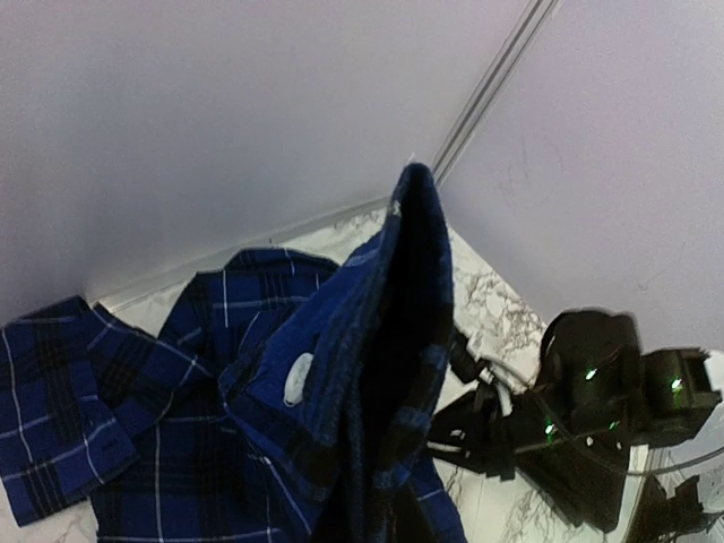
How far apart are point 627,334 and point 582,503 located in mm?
307

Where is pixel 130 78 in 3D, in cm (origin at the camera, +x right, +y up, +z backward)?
(-18.8, 15.8, -23.2)

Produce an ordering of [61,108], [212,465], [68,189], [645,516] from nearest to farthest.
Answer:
[61,108]
[68,189]
[212,465]
[645,516]

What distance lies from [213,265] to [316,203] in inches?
7.39

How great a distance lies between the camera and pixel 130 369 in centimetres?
31.4

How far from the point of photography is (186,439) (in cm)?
31.4

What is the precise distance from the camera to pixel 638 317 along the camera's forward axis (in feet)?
1.90

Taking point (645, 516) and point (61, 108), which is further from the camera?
point (645, 516)

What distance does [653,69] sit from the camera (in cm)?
42.1

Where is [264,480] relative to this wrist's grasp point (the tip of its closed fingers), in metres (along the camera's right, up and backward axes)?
(-0.098, -0.132, -0.217)

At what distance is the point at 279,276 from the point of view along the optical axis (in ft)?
1.55

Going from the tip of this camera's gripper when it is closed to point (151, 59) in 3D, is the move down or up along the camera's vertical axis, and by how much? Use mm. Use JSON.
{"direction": "up", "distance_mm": 226}

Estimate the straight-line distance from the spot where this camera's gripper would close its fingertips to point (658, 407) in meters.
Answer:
0.27

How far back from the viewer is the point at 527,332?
2.059 ft

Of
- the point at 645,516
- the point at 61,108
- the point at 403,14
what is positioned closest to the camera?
the point at 61,108

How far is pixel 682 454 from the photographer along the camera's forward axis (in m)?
0.56

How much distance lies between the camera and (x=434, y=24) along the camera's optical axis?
416 mm

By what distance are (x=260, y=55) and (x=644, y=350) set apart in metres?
0.76

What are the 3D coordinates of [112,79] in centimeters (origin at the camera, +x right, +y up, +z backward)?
(-19.7, 15.3, -22.0)

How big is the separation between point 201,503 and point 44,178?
315 mm

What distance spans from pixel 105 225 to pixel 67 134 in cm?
11.6

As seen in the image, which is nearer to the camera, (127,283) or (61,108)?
(61,108)

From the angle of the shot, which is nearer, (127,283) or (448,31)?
(127,283)

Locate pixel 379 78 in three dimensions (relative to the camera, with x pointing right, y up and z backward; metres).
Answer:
(0.013, 0.256, -0.442)

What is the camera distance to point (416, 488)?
36.3cm

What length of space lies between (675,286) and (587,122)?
0.32 m

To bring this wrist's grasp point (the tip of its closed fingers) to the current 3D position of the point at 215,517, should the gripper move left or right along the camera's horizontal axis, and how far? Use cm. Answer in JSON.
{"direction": "left", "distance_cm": 13.8}
